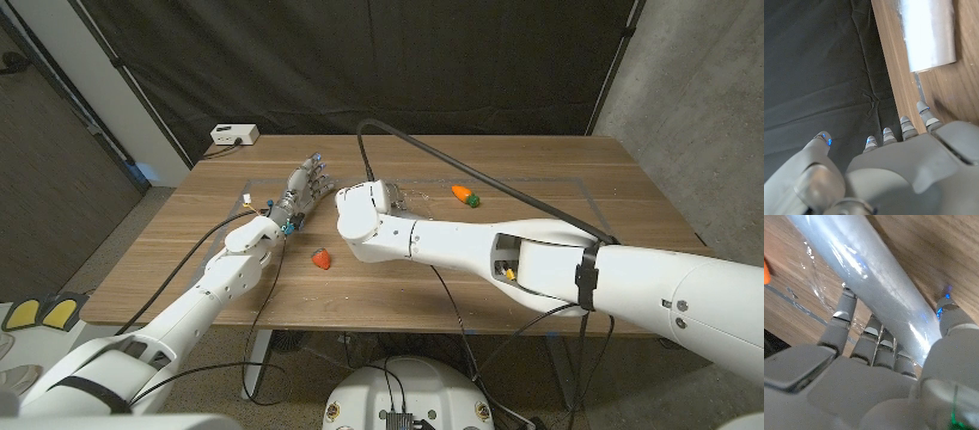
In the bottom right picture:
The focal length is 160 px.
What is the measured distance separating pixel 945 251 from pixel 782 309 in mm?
347

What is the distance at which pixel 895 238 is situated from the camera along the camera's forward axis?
0.131 m

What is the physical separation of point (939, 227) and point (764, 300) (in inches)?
15.12

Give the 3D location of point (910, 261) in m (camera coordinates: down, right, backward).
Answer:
(-0.049, 0.034, -0.135)

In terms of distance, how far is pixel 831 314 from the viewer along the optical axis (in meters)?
0.274

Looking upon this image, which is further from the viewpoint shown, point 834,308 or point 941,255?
point 834,308

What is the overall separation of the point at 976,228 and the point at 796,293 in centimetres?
26.8

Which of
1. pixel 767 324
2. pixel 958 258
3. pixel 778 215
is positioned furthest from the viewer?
pixel 767 324

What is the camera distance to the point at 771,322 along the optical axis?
0.468m

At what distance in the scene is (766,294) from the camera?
35.7 cm

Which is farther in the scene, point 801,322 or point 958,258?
point 801,322

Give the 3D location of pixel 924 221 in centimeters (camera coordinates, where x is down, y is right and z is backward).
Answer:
(-6.6, 3.8, -11.1)

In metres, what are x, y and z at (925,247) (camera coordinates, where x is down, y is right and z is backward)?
(-0.054, 0.043, -0.121)

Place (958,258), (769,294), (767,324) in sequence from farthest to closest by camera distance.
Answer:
(767,324) → (769,294) → (958,258)

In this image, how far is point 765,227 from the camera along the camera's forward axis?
0.215 meters

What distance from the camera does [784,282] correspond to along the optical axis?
28.4 cm

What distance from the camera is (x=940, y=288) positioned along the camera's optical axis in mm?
135

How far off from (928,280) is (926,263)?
0.014 meters

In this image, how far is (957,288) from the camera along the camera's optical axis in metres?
0.126

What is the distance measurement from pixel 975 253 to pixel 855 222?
8.7cm

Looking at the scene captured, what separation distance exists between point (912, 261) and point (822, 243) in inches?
2.77

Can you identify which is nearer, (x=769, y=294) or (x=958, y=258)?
(x=958, y=258)

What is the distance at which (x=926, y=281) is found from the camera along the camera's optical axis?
13.8cm
